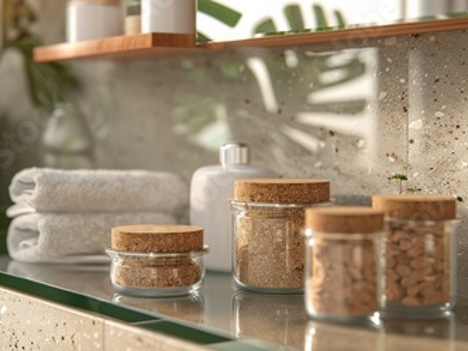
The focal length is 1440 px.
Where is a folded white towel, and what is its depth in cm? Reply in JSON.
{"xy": [99, 191], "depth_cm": 166.2}
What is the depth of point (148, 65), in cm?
186.4
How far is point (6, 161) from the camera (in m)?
2.13
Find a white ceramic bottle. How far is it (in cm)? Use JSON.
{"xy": [217, 200], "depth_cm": 158.4}
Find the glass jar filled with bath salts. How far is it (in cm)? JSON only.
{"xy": [419, 254], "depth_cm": 132.4}
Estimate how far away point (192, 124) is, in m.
1.79
